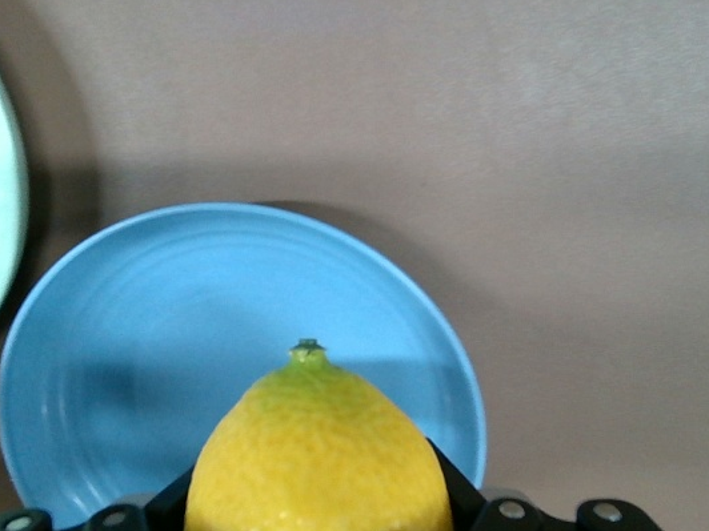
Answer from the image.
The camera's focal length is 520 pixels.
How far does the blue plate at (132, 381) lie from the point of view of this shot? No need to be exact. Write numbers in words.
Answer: Two hundred twenty-four millimetres.
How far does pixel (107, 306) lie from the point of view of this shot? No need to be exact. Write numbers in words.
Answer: Two hundred eleven millimetres.
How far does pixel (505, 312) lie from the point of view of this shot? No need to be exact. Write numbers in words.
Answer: Two hundred fifteen millimetres.
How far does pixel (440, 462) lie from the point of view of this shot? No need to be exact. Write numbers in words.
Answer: One hundred thirty-one millimetres.
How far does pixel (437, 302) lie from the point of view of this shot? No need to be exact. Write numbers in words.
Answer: Two hundred sixteen millimetres.
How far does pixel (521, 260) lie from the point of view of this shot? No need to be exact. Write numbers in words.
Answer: Two hundred nine millimetres.
